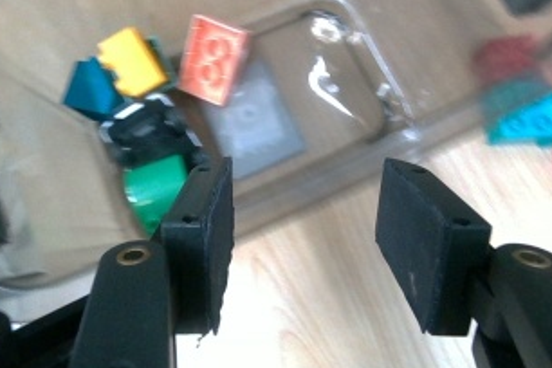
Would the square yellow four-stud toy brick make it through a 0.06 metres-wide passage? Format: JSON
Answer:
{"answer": true}
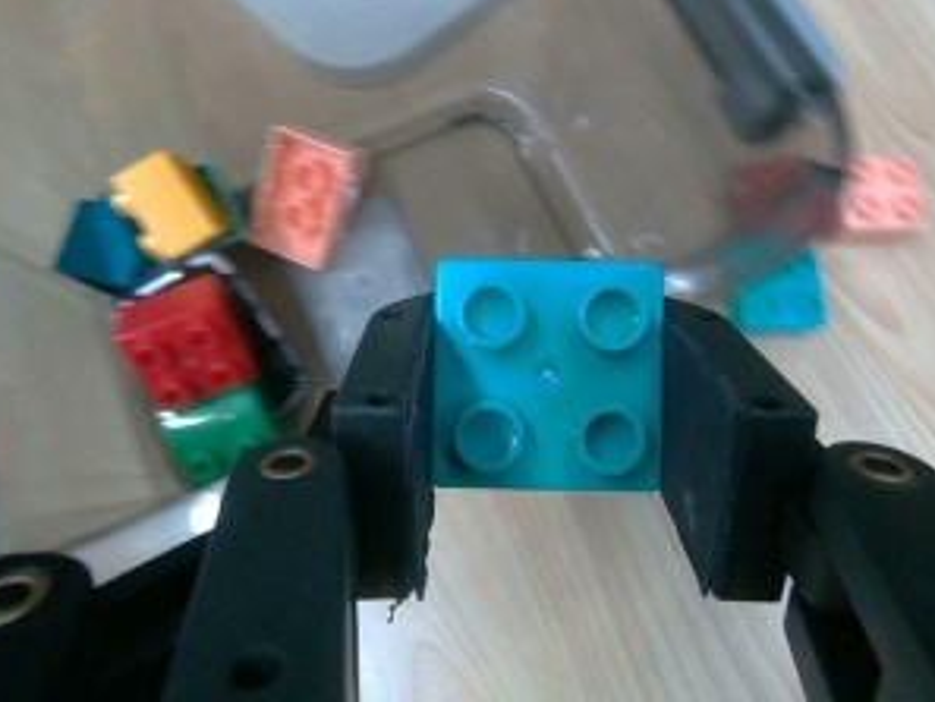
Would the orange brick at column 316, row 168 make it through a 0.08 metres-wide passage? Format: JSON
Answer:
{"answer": true}
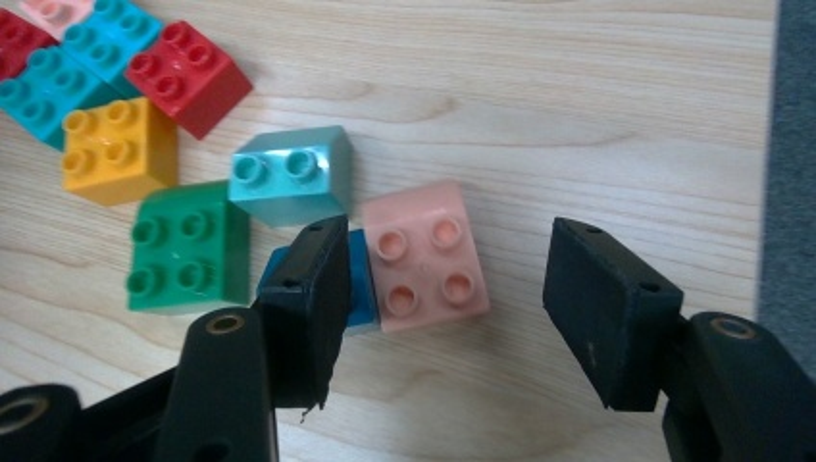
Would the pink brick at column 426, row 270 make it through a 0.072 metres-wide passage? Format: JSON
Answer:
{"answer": true}
